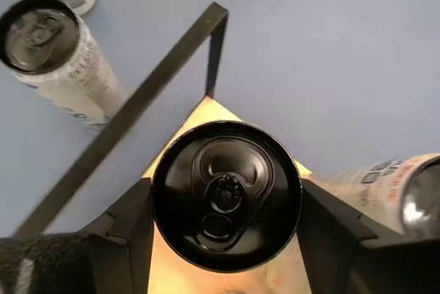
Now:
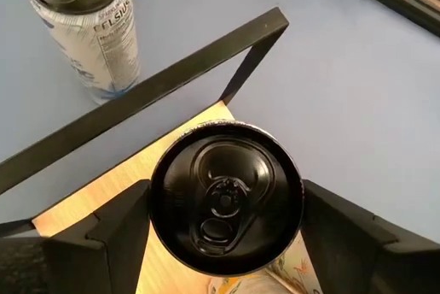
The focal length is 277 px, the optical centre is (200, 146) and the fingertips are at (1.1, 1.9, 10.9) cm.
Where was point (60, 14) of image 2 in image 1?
[39, 76]
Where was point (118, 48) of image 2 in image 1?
[98, 84]
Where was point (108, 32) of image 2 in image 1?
[83, 74]
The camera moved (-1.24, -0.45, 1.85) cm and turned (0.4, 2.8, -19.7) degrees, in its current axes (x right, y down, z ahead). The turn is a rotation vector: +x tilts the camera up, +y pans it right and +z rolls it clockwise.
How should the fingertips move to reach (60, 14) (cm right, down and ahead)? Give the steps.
Match in image 1: (39, 76)
Lens distortion: small
With the camera's turn undone = (39, 76) rotated by (-0.4, -2.8, 19.7) degrees = (55, 22)
Disparity in y = 22 − 14 = 8 px, too small to triangulate
Depth by eye ≈ 14.7 cm
Right of the camera ≈ -7.6 cm
Down from the camera ≈ -7.1 cm
From the fingertips = (right, down, depth) − fingertips = (-7.6, -7.1, 14.7) − (1.1, 1.9, 10.9) = (-8.7, -9.0, 3.8) cm
Between the fingers? no
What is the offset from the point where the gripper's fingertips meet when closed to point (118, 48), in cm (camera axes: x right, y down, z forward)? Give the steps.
Match in image 1: (98, 84)
Lens distortion: small
With the camera's turn undone = (98, 84) rotated by (-0.4, -2.8, 19.7) degrees = (110, 51)
Disparity in x = 110 − 118 = -8 px, too small to triangulate
Depth by eye ≈ 19.0 cm
Right of the camera = (x − centre x) × depth / focal length = (118 − 200) × 19.0 / 277 = -5.6 cm
Down from the camera = (y − centre y) × depth / focal length = (48 − 146) × 19.0 / 277 = -6.7 cm
From the fingertips = (right, down, depth) − fingertips = (-5.6, -6.7, 19.0) − (1.1, 1.9, 10.9) = (-6.7, -8.6, 8.1) cm
Between the fingers? no
